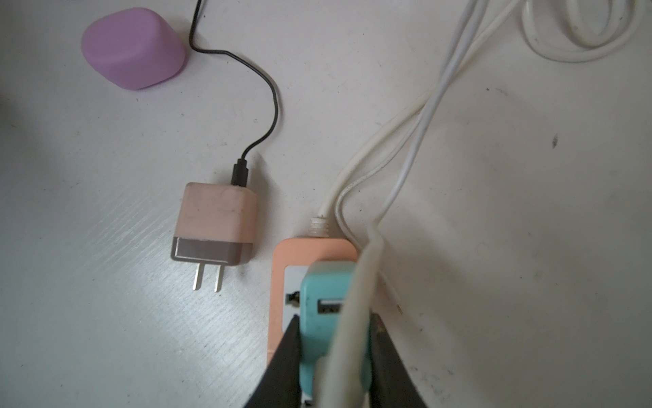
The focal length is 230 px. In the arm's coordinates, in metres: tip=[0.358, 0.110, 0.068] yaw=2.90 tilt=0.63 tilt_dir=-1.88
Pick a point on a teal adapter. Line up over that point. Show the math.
Teal adapter: pixel (315, 310)
Where the gripper would land: (333, 330)
Offset right in the image: about -0.007 m
Offset up in the image: about 0.011 m
Image right, in the arm's axes = (cos(yaw), sin(yaw)) = (cos(2.90), sin(2.90)) = (-0.971, 0.239)
Image up, in the arm's axes = (-sin(yaw), cos(yaw)) = (-0.239, -0.971)
Move = offset right * image right + offset up * image up = -0.007 * (-0.971, 0.239) + 0.011 * (-0.239, -0.971) = (0.004, -0.012) m
Target = tip + move = (0.358, 0.110) + (0.004, -0.012) = (0.362, 0.098) m
Length of the move = sqrt(0.004^2 + (-0.012)^2) = 0.013 m
Lined up before the move (within 0.02 m)? 0.013 < 0.02, so yes
